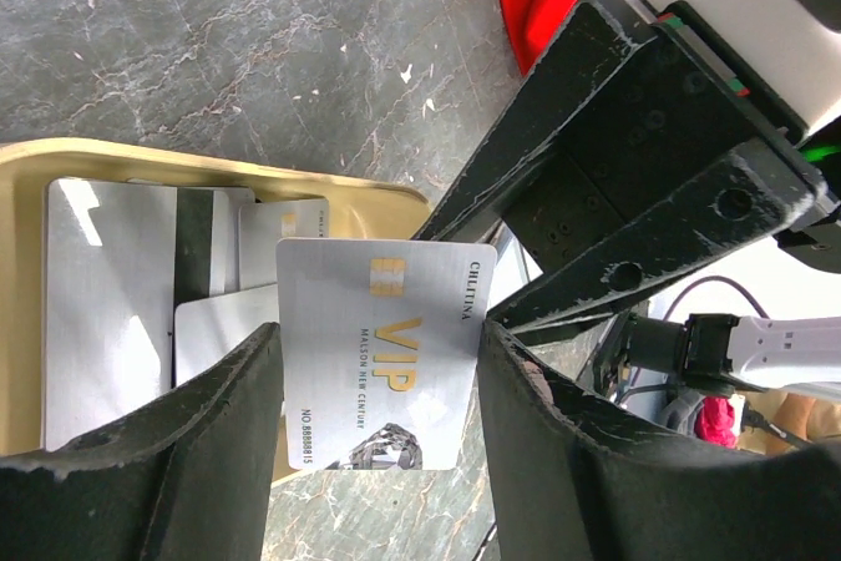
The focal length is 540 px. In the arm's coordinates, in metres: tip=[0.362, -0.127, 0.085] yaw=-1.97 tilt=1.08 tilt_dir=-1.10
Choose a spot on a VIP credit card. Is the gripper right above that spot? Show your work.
VIP credit card: at (384, 299)
Spot straight below the gripper: (380, 330)
Error right in the image: about -0.007 m
Error up in the image: about 0.011 m
Image right, in the arm's axes = (cos(yaw), sin(yaw)) = (cos(-1.97), sin(-1.97)) = (-0.389, -0.921)
Image up, in the arm's axes = (-sin(yaw), cos(yaw)) = (0.921, -0.389)
Move = error right * image right + error up * image up = -0.007 * (-0.389, -0.921) + 0.011 * (0.921, -0.389) = (0.013, 0.002) m
Target = tip + move = (0.362, -0.127) + (0.013, 0.002) = (0.375, -0.125) m
Distance to move = sqrt(0.013^2 + 0.002^2) = 0.013 m
Lined up (within 0.02 m)? 0.013 < 0.02, so yes
